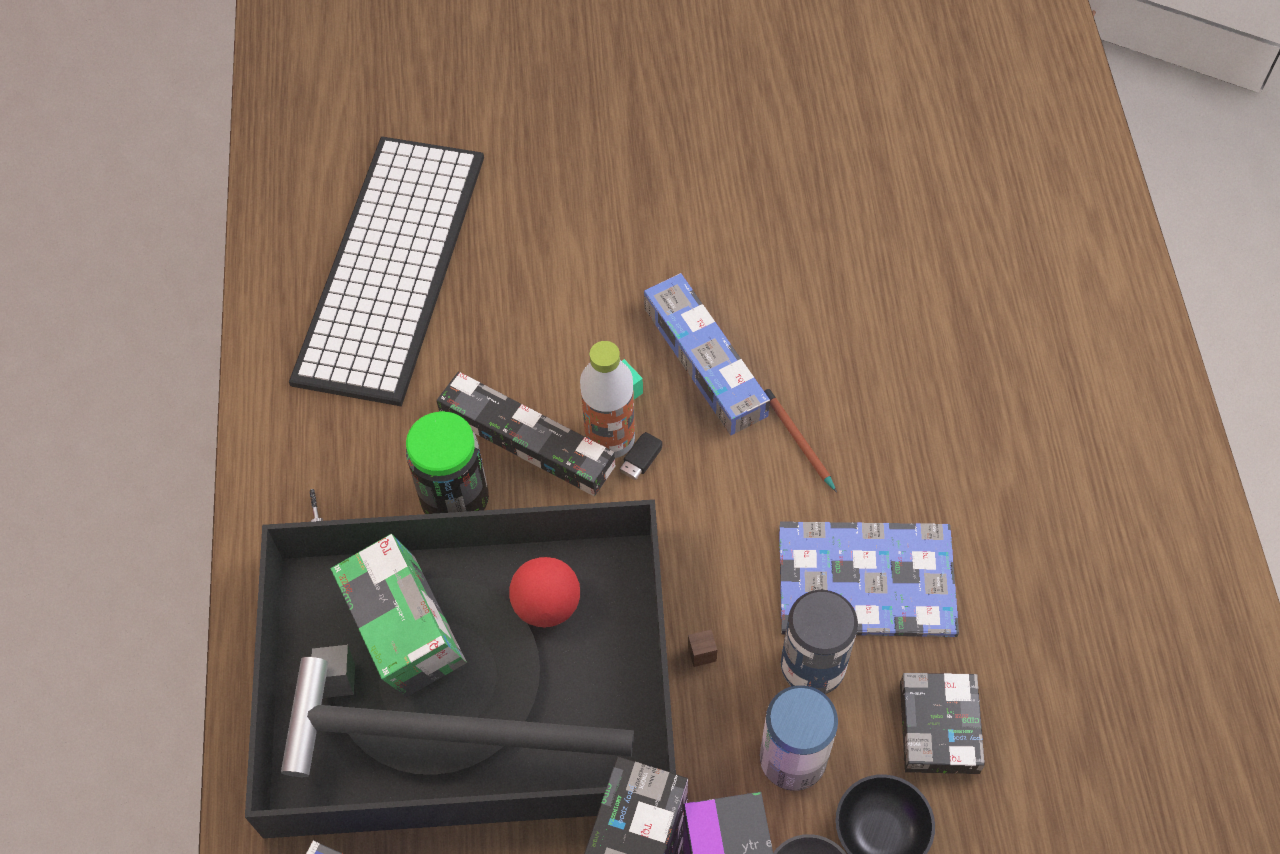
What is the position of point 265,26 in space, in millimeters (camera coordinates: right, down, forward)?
(-484, -518, 2028)

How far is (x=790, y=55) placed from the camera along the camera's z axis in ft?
6.53

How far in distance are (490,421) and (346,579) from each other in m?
0.25

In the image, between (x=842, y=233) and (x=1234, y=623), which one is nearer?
(x=1234, y=623)

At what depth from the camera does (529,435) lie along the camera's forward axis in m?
1.69

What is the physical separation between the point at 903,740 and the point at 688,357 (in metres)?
0.47

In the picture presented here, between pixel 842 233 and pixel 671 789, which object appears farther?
pixel 842 233

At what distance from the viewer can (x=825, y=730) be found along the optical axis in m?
1.43

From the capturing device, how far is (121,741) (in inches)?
96.41

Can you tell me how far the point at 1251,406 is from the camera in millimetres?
2710

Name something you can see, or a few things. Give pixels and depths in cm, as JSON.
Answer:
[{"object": "book", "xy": [874, 573], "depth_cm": 162.6}, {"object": "block", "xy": [702, 648], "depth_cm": 156.6}]

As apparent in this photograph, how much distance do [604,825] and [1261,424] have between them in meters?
1.80

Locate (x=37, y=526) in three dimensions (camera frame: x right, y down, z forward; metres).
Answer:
(-1.012, 0.167, 2.634)

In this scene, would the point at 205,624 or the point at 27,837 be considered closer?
the point at 27,837

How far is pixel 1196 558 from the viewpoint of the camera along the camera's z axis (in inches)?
64.60

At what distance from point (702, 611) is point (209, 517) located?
4.225 ft

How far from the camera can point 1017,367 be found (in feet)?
5.77

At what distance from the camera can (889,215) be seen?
186.4 centimetres
